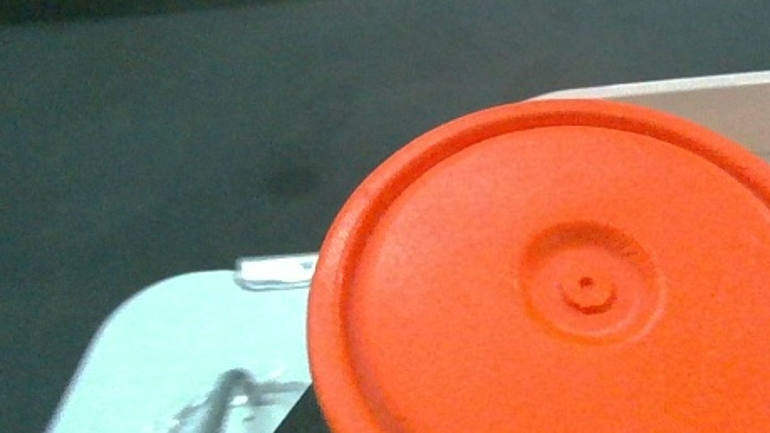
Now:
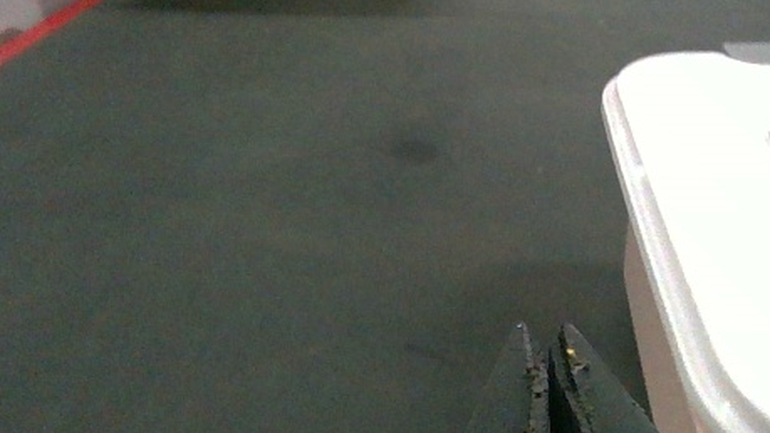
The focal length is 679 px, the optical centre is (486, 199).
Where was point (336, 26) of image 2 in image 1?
[208, 23]
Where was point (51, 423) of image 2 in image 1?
out of view
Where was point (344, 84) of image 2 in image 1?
[214, 101]
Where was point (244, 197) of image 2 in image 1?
[90, 270]
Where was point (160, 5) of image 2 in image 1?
[5, 19]
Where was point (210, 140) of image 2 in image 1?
[55, 195]
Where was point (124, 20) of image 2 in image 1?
out of view
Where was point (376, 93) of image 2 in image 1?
[251, 108]
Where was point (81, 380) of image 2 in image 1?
out of view
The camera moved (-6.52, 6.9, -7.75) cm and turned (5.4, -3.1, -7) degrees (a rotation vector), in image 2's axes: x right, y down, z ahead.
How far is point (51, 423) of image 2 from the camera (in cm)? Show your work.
Match in image 1: out of view, so can't triangulate
Estimated depth ≈ 39.3 cm
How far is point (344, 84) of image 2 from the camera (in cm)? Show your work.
Match in image 1: (214, 101)
Lens distortion: small
With the camera's turn undone = (214, 101) rotated by (-5.4, 3.1, 7) degrees = (268, 138)
Parallax in x = 268 − 344 = -76 px
Pixels from centre = 268 − 486 = -218 px
Depth = (focal length × move right − pixels from centre × move ahead) / parallax = (679 × (-6.52) − (-218) × (-7.75)) / (-76) = (-4427.08 − 1689.5) / (-76) = -6116.58 / (-76) = 80.5 cm
